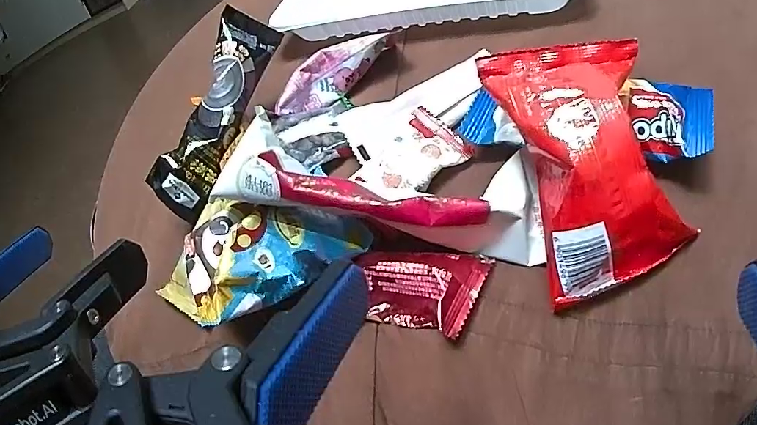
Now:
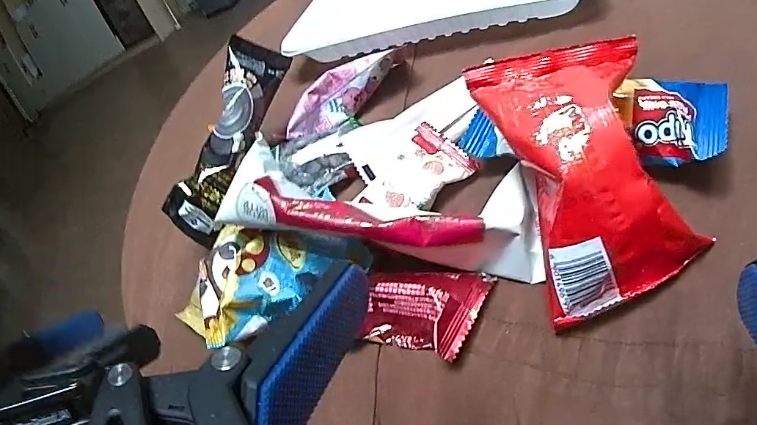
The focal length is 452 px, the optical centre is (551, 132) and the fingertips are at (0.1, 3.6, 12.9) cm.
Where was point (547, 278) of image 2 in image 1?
[548, 260]
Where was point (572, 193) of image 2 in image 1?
[581, 181]
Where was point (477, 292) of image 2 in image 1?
[477, 273]
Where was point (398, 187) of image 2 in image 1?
[395, 168]
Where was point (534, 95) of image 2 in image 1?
[545, 87]
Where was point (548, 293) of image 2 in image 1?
[548, 274]
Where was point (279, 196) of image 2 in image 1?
[284, 171]
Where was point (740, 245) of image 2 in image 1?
[724, 237]
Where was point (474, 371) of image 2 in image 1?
[476, 349]
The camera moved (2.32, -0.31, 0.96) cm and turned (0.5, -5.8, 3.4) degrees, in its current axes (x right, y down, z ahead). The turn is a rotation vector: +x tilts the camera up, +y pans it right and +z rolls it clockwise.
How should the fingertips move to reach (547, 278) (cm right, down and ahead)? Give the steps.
Match in image 1: (548, 260)
Lens distortion: small
With the camera's turn undone = (548, 260) rotated by (-0.5, 5.8, -3.4) degrees = (602, 264)
Shift in x = 602 - 547 = 55 px
Pixels from centre = 602 - 551 = 51 px
Depth = (focal length × move right - pixels from centre × move ahead) / shift = (452 × 2.32 - 51 × 0.96) / 55 = (1048.64 - 48.96) / 55 = 999.68 / 55 = 18.2 cm
Right of the camera ≈ -0.2 cm
Down from the camera ≈ 6.1 cm
Offset = (right, down, depth) - fingertips = (-0.2, 6.1, 18.2) - (0.1, 3.6, 12.9) = (-0.3, 2.5, 5.3) cm
Between the fingers? no
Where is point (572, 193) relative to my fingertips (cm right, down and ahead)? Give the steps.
Match in image 1: (581, 181)
Lens distortion: small
With the camera's turn undone = (581, 181) rotated by (-0.5, 5.8, -3.4) degrees = (630, 182)
Shift in x = 630 - 572 = 58 px
Pixels from centre = 630 - 551 = 79 px
Depth = (focal length × move right - pixels from centre × move ahead) / shift = (452 × 2.32 - 79 × 0.96) / 58 = (1048.64 - 75.84) / 58 = 972.8 / 58 = 16.8 cm
Right of the camera = (x - centre x) × depth / focal length = (572 - 551) × 16.8 / 452 = 0.8 cm
Down from the camera = (y - centre y) × depth / focal length = (193 - 132) × 16.8 / 452 = 2.3 cm
Offset = (right, down, depth) - fingertips = (0.8, 2.3, 16.8) - (0.1, 3.6, 12.9) = (0.7, -1.3, 3.9) cm
Between the fingers? no
